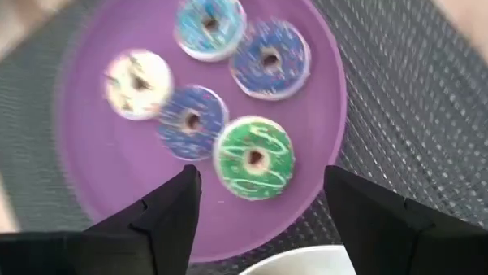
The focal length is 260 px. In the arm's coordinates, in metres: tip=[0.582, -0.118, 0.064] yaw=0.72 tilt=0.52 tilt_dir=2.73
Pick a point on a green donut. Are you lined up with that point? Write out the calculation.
Green donut: pixel (254, 157)
Where the gripper would land: (273, 170)
Gap right in the picture ≈ -0.012 m
Gap up in the picture ≈ 0.008 m
Picture right, in the arm's axes = (cos(yaw), sin(yaw)) = (cos(0.72), sin(0.72)) = (0.752, 0.659)
Picture up, in the arm's axes = (-sin(yaw), cos(yaw)) = (-0.659, 0.752)
Move = gap right × picture right + gap up × picture up = -0.012 × (0.752, 0.659) + 0.008 × (-0.659, 0.752) = (-0.014, -0.002) m
New position = tip + move = (0.582, -0.118) + (-0.014, -0.002) = (0.568, -0.120) m
Length of the move = √((-0.014)² + (-0.002)²) = 0.014 m
Lined up (within 0.02 m)? 0.014 < 0.02, so yes
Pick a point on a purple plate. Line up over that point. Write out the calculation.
Purple plate: pixel (118, 162)
Where the gripper would land: (273, 170)
Gap right in the picture ≈ -0.112 m
Gap up in the picture ≈ 0.004 m
Picture right, in the arm's axes = (cos(yaw), sin(yaw)) = (cos(0.72), sin(0.72)) = (0.752, 0.659)
Picture up, in the arm's axes = (-sin(yaw), cos(yaw)) = (-0.659, 0.752)
Move = gap right × picture right + gap up × picture up = -0.112 × (0.752, 0.659) + 0.004 × (-0.659, 0.752) = (-0.087, -0.071) m
New position = tip + move = (0.582, -0.118) + (-0.087, -0.071) = (0.495, -0.189) m
Length of the move = √((-0.087)² + (-0.071)²) = 0.112 m
Lined up already (within 0.02 m)? 0.112 ≥ 0.02, so no
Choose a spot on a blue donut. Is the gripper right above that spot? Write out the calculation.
Blue donut: pixel (187, 137)
Where the gripper would land: (273, 170)
Gap right in the picture ≈ -0.055 m
Gap up in the picture ≈ 0.020 m
Picture right, in the arm's axes = (cos(yaw), sin(yaw)) = (cos(0.72), sin(0.72)) = (0.752, 0.659)
Picture up, in the arm's axes = (-sin(yaw), cos(yaw)) = (-0.659, 0.752)
Move = gap right × picture right + gap up × picture up = -0.055 × (0.752, 0.659) + 0.020 × (-0.659, 0.752) = (-0.055, -0.021) m
New position = tip + move = (0.582, -0.118) + (-0.055, -0.021) = (0.527, -0.139) m
Length of the move = √((-0.055)² + (-0.021)²) = 0.059 m
Lined up (within 0.02 m)? 0.059 ≥ 0.02, so no
